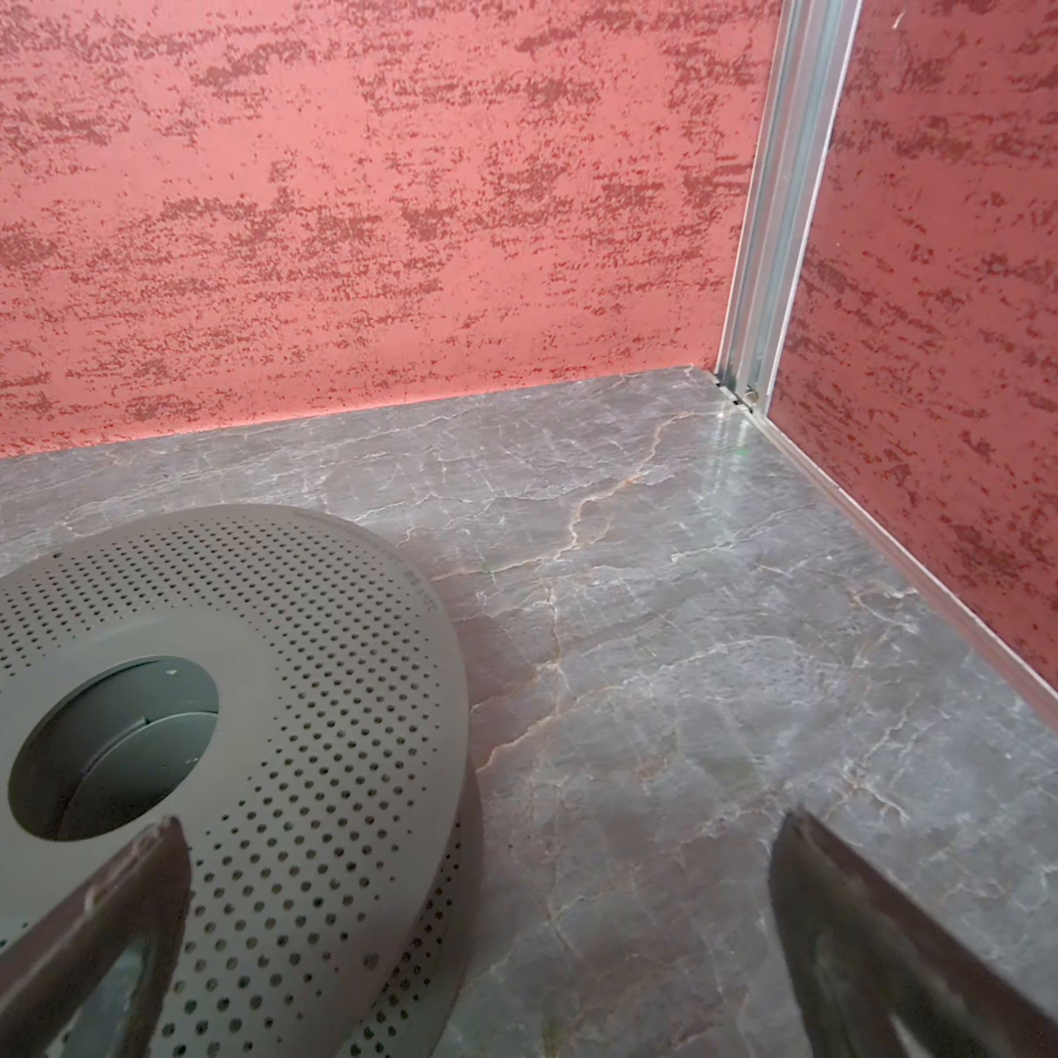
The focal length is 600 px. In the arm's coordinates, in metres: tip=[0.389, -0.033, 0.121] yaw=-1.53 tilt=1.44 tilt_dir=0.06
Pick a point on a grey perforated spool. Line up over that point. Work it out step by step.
Grey perforated spool: pixel (320, 659)
Spot straight below the gripper: below the image
Error right in the image ≈ -0.048 m
Error up in the image ≈ 0.077 m
Image right, in the arm's axes = (cos(yaw), sin(yaw)) = (cos(-1.53), sin(-1.53)) = (0.041, -0.999)
Image up, in the arm's axes = (-sin(yaw), cos(yaw)) = (0.999, 0.041)
Move = error right × image right + error up × image up = -0.048 × (0.041, -0.999) + 0.077 × (0.999, 0.041) = (0.075, 0.051) m
Goal = tip + move = (0.389, -0.033) + (0.075, 0.051) = (0.464, 0.018) m
Length of the move = √(0.075² + 0.051²) = 0.091 m
Lined up to begin with (within 0.02 m)? 0.091 ≥ 0.02, so no
